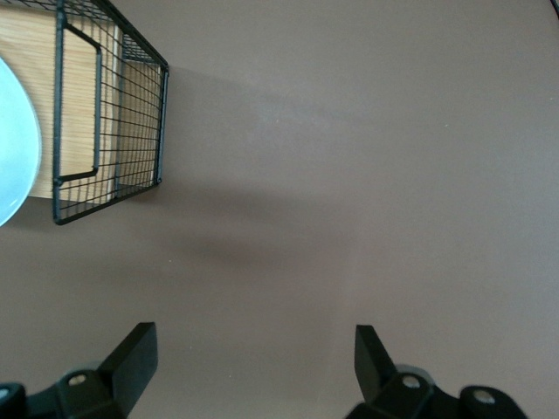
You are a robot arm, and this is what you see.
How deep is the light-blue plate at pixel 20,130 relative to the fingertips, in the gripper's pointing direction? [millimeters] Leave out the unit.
130
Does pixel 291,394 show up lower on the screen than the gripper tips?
yes
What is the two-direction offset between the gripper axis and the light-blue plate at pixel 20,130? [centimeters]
20 to the left, 11 up
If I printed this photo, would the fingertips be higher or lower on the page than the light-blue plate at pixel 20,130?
lower
